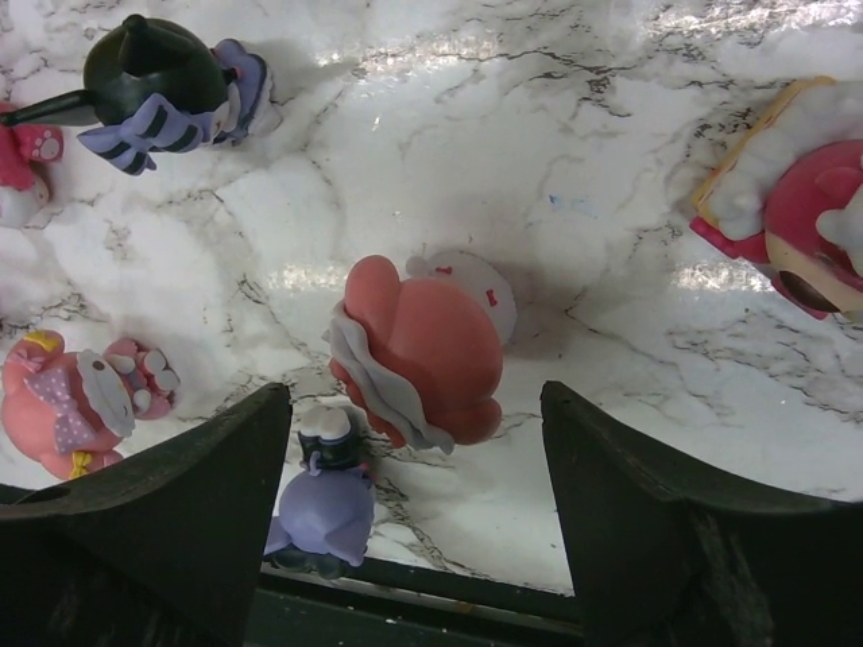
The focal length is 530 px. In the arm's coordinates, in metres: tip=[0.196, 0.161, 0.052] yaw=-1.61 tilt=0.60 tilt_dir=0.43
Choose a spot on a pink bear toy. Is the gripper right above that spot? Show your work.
Pink bear toy: pixel (70, 403)
Going straight down, the gripper lands at: (413, 396)
Gap right in the image ≈ -0.121 m
Gap up in the image ≈ -0.014 m
Image right, in the arm's axes = (cos(yaw), sin(yaw)) = (cos(-1.61), sin(-1.61)) = (-0.039, -0.999)
Image up, in the arm's axes = (-sin(yaw), cos(yaw)) = (0.999, -0.039)
Move = gap right · image right + gap up · image up = -0.121 · (-0.039, -0.999) + (-0.014) · (0.999, -0.039) = (-0.009, 0.121) m
New position = tip + move = (0.196, 0.161) + (-0.009, 0.121) = (0.187, 0.282) m
Length of the move = √((-0.009)² + 0.121²) = 0.121 m
Lined up (within 0.02 m)? 0.121 ≥ 0.02, so no
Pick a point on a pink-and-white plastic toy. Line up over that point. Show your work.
Pink-and-white plastic toy: pixel (414, 343)
Going straight down, the gripper lands at: (413, 396)
Gap right in the image ≈ 0.006 m
Gap up in the image ≈ 0.022 m
Image right, in the arm's axes = (cos(yaw), sin(yaw)) = (cos(-1.61), sin(-1.61)) = (-0.039, -0.999)
Image up, in the arm's axes = (-sin(yaw), cos(yaw)) = (0.999, -0.039)
Move = gap right · image right + gap up · image up = 0.006 · (-0.039, -0.999) + 0.022 · (0.999, -0.039) = (0.022, -0.007) m
New position = tip + move = (0.196, 0.161) + (0.022, -0.007) = (0.218, 0.154) m
Length of the move = √(0.022² + (-0.007)²) = 0.023 m
Lined up already (within 0.02 m)? 0.023 ≥ 0.02, so no
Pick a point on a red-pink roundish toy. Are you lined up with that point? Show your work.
Red-pink roundish toy: pixel (780, 205)
Going straight down, the gripper lands at: (413, 396)
Gap right in the image ≈ 0.082 m
Gap up in the image ≈ 0.054 m
Image right, in the arm's axes = (cos(yaw), sin(yaw)) = (cos(-1.61), sin(-1.61)) = (-0.039, -0.999)
Image up, in the arm's axes = (-sin(yaw), cos(yaw)) = (0.999, -0.039)
Move = gap right · image right + gap up · image up = 0.082 · (-0.039, -0.999) + 0.054 · (0.999, -0.039) = (0.051, -0.084) m
New position = tip + move = (0.196, 0.161) + (0.051, -0.084) = (0.247, 0.077) m
Length of the move = √(0.051² + (-0.084)²) = 0.098 m
Lined up (within 0.02 m)? 0.098 ≥ 0.02, so no
